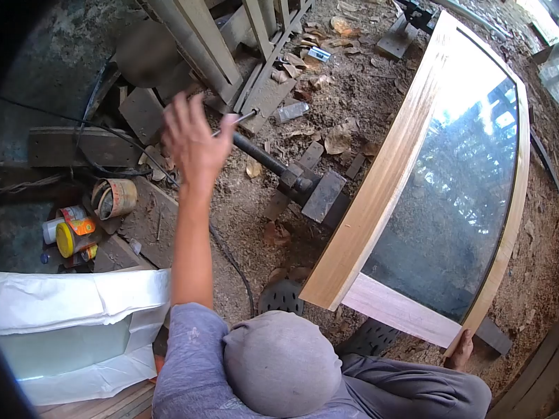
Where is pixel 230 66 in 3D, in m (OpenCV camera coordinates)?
(-0.110, -0.295, 0.367)

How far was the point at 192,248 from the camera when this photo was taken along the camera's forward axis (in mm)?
330

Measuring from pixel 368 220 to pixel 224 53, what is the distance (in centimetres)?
42.6

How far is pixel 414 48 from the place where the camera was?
19.53 inches

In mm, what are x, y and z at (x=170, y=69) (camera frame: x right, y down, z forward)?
(-306, -375, 433)

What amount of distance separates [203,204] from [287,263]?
12.59 inches

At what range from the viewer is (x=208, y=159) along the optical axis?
32.9 centimetres

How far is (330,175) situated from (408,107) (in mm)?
246

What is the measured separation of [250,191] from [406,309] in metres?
0.48

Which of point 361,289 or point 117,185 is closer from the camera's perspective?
point 361,289

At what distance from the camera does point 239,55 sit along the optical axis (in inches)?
19.87

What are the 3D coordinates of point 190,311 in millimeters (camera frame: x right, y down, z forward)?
(-147, 159, 295)

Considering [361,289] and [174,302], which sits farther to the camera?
[361,289]

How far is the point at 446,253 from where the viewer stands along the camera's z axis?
1.574 ft

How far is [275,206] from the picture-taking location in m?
0.55

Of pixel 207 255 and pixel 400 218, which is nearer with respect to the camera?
pixel 207 255

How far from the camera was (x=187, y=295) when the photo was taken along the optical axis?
12.65 inches

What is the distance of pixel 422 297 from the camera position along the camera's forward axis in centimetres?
35.5

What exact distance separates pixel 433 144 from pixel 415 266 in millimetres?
383

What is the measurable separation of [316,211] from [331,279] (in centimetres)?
12.8

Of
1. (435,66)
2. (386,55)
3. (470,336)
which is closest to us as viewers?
(470,336)

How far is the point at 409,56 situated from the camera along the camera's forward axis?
500 mm

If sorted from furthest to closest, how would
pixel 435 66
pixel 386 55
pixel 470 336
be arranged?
pixel 386 55 → pixel 435 66 → pixel 470 336
